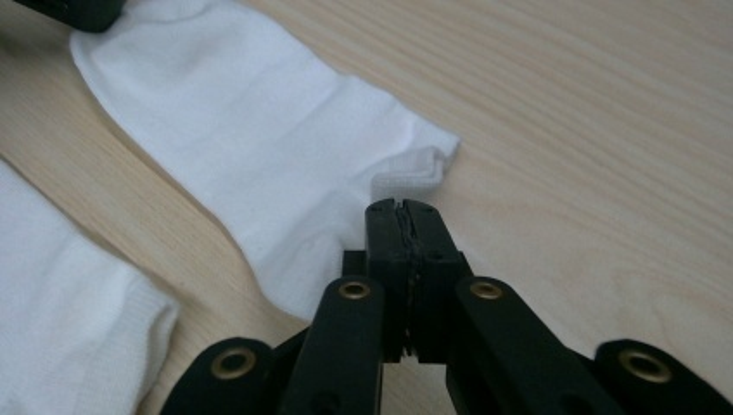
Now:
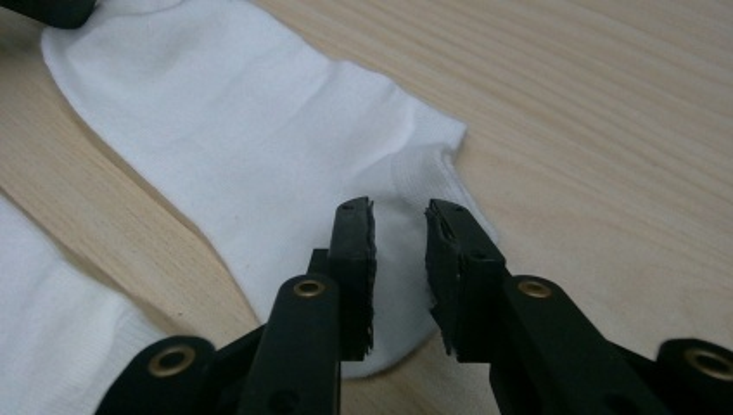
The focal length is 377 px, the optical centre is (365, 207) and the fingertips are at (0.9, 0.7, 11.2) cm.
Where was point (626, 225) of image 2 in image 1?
[573, 215]
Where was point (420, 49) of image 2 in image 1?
[402, 56]
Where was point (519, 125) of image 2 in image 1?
[486, 127]
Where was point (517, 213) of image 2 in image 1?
[480, 203]
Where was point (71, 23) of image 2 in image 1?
[96, 27]
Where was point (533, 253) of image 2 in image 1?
[492, 237]
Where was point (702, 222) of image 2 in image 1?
[636, 214]
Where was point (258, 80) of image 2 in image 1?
[271, 87]
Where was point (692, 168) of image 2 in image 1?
[631, 168]
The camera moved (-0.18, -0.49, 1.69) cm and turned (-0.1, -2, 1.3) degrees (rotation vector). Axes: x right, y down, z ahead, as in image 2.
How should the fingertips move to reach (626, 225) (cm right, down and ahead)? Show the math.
Match in image 1: (573, 215)
Lens distortion: small
With the camera's turn undone = (573, 215) rotated by (0.1, 2, -1.3) degrees = (591, 210)
Parallax in x = 591 - 626 = -35 px
Pixels from centre = 591 - 365 = 226 px
Depth = (focal length * move right - pixels from centre * move ahead) / parallax = (377 * (-0.18) - 226 * 1.69) / (-35) = (-67.86 - 381.94) / (-35) = -449.8 / (-35) = 12.9 cm
Right of the camera = (x - centre x) * depth / focal length = (626 - 365) * 12.9 / 377 = 8.9 cm
Down from the camera = (y - centre y) * depth / focal length = (225 - 207) * 12.9 / 377 = 0.6 cm
From the fingertips = (right, down, depth) - fingertips = (8.9, 0.6, 12.9) - (0.9, 0.7, 11.2) = (8.0, -0.1, 1.7) cm
Is that point where the fingertips would close? no
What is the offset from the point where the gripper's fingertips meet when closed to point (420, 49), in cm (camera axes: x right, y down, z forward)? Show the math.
Match in image 1: (402, 56)
Lens distortion: small
With the camera's turn undone = (402, 56) rotated by (0.1, 2, -1.3) degrees = (412, 54)
Parallax in x = 412 - 420 = -8 px, too small to triangulate
Depth by eye ≈ 15.8 cm
Right of the camera = (x - centre x) * depth / focal length = (420 - 365) * 15.8 / 377 = 2.3 cm
Down from the camera = (y - centre y) * depth / focal length = (49 - 207) * 15.8 / 377 = -6.6 cm
From the fingertips = (right, down, depth) - fingertips = (2.3, -6.6, 15.8) - (0.9, 0.7, 11.2) = (1.4, -7.3, 4.6) cm
Is that point where the fingertips would close? no
